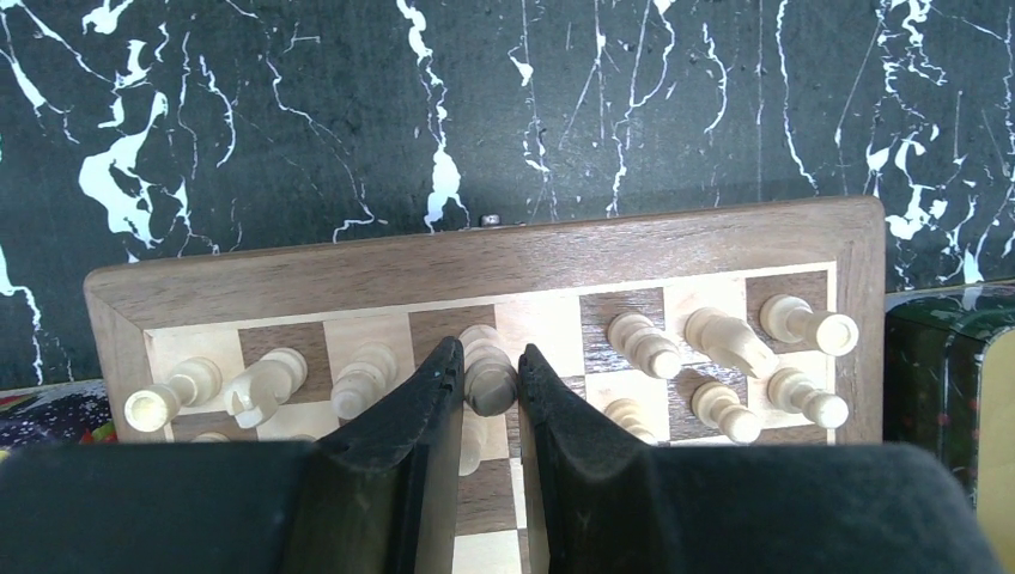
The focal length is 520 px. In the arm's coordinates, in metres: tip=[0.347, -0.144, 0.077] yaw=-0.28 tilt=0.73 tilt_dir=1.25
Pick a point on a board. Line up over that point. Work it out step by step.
Board: at (540, 281)
Spot straight below the gripper: (490, 353)
Error right in the picture ≈ 0.018 m
Error up in the picture ≈ 0.017 m
Picture right, in the arm's axes = (cos(yaw), sin(yaw)) = (cos(-0.28), sin(-0.28)) = (0.961, -0.276)
Picture up, in the arm's axes = (-sin(yaw), cos(yaw)) = (0.276, 0.961)
Move = error right × picture right + error up × picture up = 0.018 × (0.961, -0.276) + 0.017 × (0.276, 0.961) = (0.022, 0.011) m
Goal = tip + move = (0.347, -0.144) + (0.022, 0.011) = (0.369, -0.133) m
Distance to move = √(0.022² + 0.011²) = 0.025 m
Lined up already (within 0.02 m)? 0.025 ≥ 0.02, so no
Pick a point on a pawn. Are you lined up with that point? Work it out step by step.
Pawn: at (794, 395)
Spot straight below the gripper: (490, 353)
Error right in the picture ≈ 0.109 m
Error up in the picture ≈ -0.023 m
Picture right, in the arm's axes = (cos(yaw), sin(yaw)) = (cos(-0.28), sin(-0.28)) = (0.961, -0.276)
Picture up, in the arm's axes = (-sin(yaw), cos(yaw)) = (0.276, 0.961)
Move = error right × picture right + error up × picture up = 0.109 × (0.961, -0.276) + (-0.023) × (0.276, 0.961) = (0.098, -0.052) m
Goal = tip + move = (0.347, -0.144) + (0.098, -0.052) = (0.445, -0.196) m
Distance to move = √(0.098² + (-0.052)²) = 0.111 m
Lined up (within 0.02 m)? 0.111 ≥ 0.02, so no
